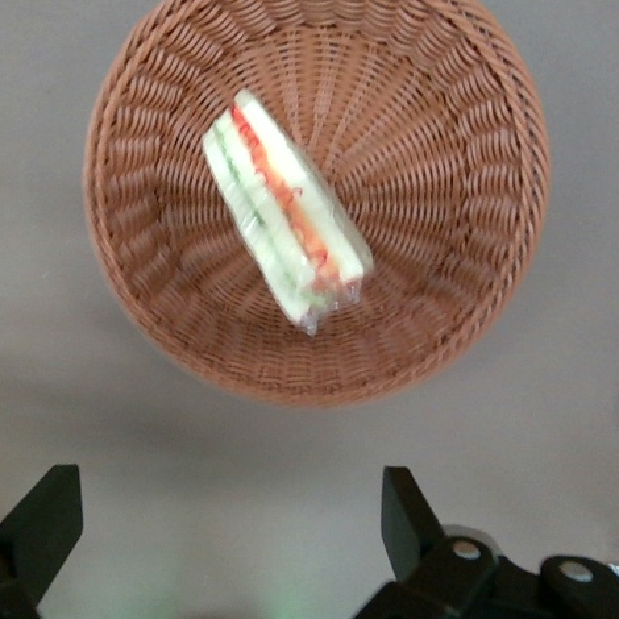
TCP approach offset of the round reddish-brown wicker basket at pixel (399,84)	20.0 centimeters.
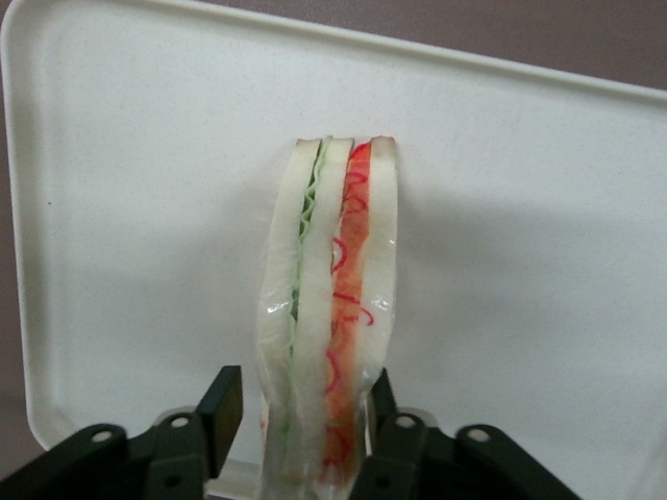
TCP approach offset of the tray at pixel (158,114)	5.0 centimeters.
